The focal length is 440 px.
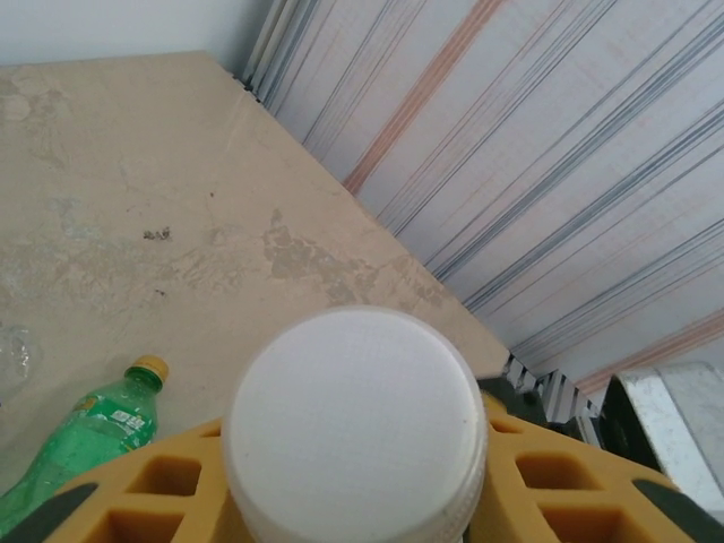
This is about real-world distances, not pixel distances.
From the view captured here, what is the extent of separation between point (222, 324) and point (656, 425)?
411mm

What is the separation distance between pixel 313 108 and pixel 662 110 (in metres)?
0.510

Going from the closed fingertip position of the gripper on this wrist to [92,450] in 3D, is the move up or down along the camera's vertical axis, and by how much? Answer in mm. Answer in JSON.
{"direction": "down", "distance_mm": 86}

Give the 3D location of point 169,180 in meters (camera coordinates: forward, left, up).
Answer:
(0.530, 0.227, 0.107)

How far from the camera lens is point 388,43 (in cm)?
65.6

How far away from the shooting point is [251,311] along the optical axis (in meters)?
0.486

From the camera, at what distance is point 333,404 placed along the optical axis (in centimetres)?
6.3

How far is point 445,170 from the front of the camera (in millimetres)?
695

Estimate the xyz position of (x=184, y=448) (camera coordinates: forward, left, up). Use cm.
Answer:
(7.3, 2.9, -3.0)

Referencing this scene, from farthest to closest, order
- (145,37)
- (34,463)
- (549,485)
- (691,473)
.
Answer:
(145,37)
(34,463)
(691,473)
(549,485)

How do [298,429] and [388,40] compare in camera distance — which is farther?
[388,40]

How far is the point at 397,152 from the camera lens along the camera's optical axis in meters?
0.721

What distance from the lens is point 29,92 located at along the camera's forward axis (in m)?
0.494

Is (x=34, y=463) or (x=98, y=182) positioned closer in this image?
(x=34, y=463)

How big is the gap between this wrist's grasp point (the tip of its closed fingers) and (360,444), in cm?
3.6

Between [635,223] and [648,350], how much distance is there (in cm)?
20.3

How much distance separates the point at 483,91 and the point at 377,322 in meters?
0.633

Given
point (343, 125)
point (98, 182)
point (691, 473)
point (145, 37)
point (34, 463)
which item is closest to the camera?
point (691, 473)

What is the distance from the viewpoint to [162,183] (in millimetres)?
521

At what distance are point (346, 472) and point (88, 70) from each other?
675 millimetres

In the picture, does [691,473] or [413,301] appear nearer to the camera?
[691,473]

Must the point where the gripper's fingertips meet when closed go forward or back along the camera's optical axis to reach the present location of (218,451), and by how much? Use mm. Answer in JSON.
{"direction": "back", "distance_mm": 21}

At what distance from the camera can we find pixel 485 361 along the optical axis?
65.4cm

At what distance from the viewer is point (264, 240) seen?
557 millimetres

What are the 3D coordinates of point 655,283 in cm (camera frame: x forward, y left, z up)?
(61.4, -42.0, -2.1)

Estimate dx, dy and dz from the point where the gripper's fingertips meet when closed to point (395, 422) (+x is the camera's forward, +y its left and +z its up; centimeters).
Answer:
(-3.3, -0.4, 1.3)

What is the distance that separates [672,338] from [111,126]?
2.662ft
